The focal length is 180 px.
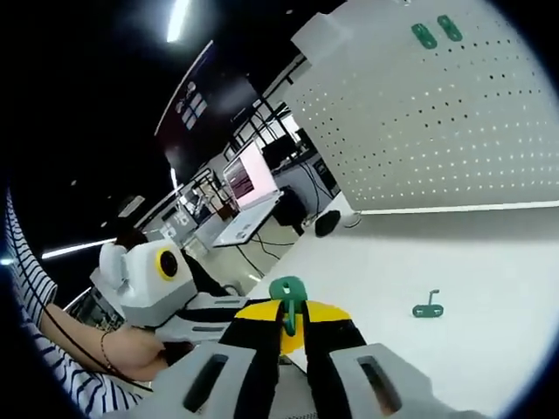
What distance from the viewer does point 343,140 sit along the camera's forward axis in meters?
0.368

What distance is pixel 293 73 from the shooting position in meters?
3.118

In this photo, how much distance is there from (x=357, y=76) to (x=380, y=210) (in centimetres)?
32.7

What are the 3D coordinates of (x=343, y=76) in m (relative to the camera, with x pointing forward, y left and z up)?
(0.257, -0.096, 0.252)

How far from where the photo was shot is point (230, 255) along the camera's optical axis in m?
3.513

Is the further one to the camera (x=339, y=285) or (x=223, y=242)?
(x=223, y=242)

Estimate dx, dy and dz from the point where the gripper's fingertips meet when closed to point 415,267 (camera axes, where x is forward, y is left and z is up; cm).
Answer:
(11.8, -19.4, -3.2)

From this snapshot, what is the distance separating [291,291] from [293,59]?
4202mm

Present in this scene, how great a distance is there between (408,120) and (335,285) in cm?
33.1

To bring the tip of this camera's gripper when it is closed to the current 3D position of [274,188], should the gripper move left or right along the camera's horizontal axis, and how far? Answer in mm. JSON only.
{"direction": "left", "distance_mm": 72}

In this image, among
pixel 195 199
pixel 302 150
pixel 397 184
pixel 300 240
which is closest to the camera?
pixel 397 184

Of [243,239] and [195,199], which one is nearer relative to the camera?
[243,239]

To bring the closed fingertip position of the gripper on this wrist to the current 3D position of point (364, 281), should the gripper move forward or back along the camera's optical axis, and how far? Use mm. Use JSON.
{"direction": "forward", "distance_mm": 169}

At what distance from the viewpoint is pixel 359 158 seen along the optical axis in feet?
1.214

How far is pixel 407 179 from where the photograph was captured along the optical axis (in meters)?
0.314

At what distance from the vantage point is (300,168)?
8.114ft

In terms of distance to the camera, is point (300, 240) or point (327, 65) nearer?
point (327, 65)

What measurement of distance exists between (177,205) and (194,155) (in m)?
5.462

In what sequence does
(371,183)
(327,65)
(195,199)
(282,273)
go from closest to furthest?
(327,65) < (371,183) < (282,273) < (195,199)

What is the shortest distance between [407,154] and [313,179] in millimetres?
2216

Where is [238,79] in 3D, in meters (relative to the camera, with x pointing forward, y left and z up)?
(0.464, 0.168, 0.436)

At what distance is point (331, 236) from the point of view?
485 mm

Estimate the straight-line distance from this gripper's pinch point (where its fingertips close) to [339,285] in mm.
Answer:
229

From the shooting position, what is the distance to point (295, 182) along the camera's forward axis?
2.651 metres

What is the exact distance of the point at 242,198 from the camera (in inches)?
34.61

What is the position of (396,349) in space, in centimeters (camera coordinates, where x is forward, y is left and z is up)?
(15.9, -13.5, -17.2)

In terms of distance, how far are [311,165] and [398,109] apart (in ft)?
7.305
